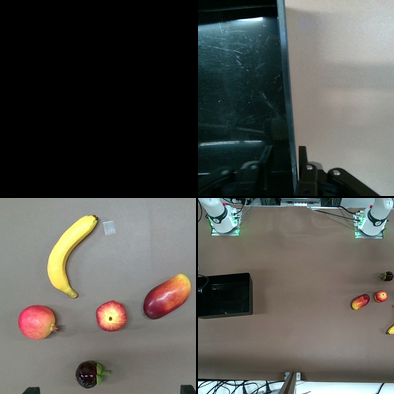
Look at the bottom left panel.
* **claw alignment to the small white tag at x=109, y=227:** left: 1.2in and up: 7.7in
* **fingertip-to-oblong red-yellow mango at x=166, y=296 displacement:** right: 3.7in, up: 1.7in and forward: 13.5in
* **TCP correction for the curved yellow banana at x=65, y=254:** left: 4.9in and up: 5.3in
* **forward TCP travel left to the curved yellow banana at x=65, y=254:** 14.5in
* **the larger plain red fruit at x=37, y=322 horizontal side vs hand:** left
